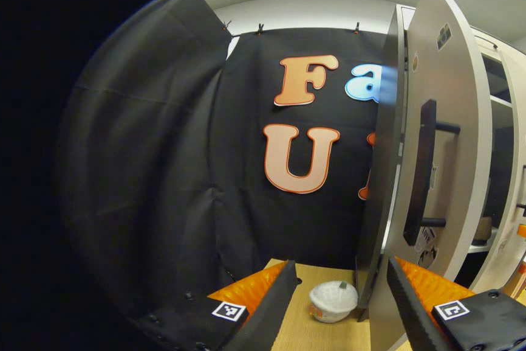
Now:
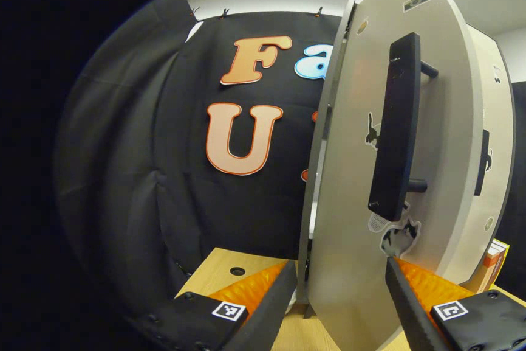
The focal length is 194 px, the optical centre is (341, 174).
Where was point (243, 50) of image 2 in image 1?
[291, 70]
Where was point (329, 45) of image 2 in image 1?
[374, 65]
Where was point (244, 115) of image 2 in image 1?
[302, 136]
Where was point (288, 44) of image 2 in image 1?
[335, 63]
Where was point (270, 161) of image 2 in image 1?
[329, 180]
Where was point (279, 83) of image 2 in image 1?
[332, 104]
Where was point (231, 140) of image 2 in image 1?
[289, 161]
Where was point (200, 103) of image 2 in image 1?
[254, 123]
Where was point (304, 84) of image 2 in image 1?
[357, 106]
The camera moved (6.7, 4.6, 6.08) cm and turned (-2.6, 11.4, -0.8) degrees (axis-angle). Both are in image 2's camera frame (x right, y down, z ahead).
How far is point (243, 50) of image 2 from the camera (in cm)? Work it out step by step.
Same point in image 1: (291, 70)
Lens distortion: too large to triangulate
Estimated depth ≈ 61.7 cm
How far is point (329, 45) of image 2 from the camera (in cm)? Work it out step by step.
Same point in image 1: (374, 65)
Lens distortion: too large to triangulate
Estimated depth ≈ 68.8 cm
